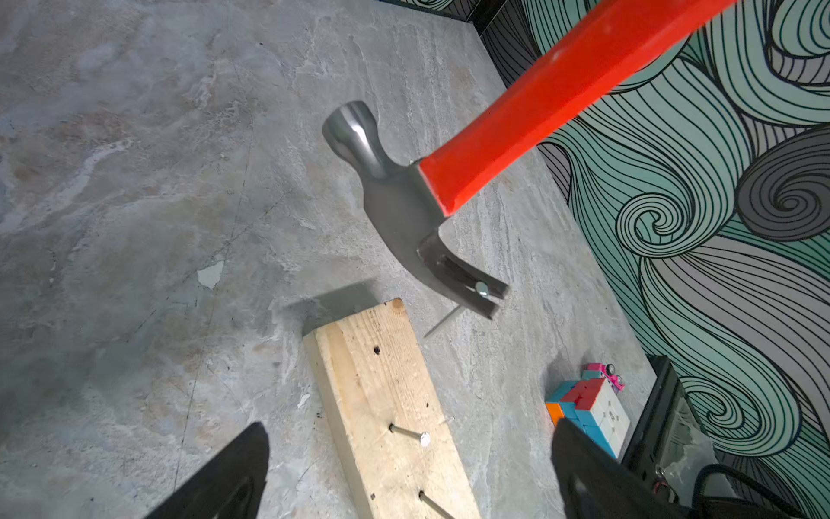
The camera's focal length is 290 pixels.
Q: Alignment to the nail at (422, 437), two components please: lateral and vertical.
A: right: 9 mm and down: 100 mm
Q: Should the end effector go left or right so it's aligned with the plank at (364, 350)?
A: left
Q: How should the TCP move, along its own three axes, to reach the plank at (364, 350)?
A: left: 33 mm, down: 63 mm and forward: 104 mm
